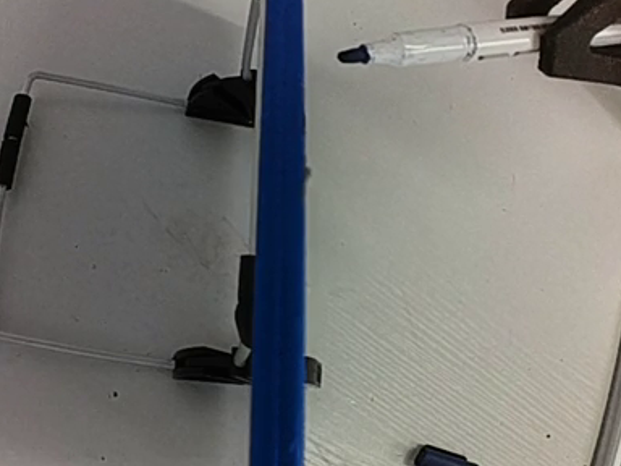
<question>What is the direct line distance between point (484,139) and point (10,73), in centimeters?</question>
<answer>Roughly 34.2 centimeters.</answer>
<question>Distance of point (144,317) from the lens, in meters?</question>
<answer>Around 0.266 meters.</answer>
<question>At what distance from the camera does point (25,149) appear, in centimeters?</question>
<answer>Maybe 27.2 centimeters.</answer>
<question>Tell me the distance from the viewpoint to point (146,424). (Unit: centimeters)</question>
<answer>About 24.6 centimeters from the camera.</answer>
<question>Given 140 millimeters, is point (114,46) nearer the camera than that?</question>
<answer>no</answer>
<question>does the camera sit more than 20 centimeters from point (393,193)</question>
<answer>yes</answer>
